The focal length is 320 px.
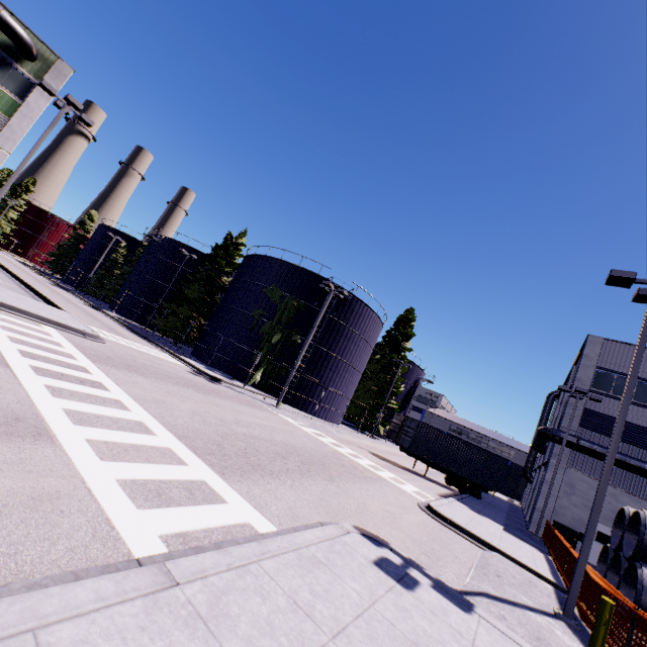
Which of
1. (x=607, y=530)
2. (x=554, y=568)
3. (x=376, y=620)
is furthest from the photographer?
(x=607, y=530)

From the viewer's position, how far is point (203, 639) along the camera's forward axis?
9.32 ft

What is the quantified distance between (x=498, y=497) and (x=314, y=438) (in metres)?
32.8

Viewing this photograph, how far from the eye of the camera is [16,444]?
15.8 ft

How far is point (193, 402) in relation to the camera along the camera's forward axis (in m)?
13.0

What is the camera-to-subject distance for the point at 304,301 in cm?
3056

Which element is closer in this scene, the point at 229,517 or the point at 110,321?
the point at 229,517

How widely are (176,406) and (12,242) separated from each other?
3625 inches

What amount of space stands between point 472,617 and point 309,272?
2762 centimetres

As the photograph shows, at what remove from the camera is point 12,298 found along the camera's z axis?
1515 cm

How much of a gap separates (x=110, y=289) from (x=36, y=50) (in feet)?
117

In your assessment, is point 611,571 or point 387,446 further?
point 387,446

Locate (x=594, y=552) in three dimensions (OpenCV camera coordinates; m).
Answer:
(17.23, 14.53, 20.53)

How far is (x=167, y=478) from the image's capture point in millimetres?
5938

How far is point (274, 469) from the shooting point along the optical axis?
9.47 metres

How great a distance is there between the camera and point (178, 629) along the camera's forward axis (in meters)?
2.82

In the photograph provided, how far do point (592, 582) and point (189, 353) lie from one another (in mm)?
33737

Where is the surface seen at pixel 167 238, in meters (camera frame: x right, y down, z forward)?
(-21.52, -11.77, 44.56)

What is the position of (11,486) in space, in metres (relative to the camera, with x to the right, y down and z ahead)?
(-3.79, 1.98, 3.93)

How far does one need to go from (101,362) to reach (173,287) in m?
33.2

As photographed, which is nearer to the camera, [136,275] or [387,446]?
[387,446]

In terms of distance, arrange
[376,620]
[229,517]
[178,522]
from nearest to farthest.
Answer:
[376,620], [178,522], [229,517]

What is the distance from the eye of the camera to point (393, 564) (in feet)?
20.4
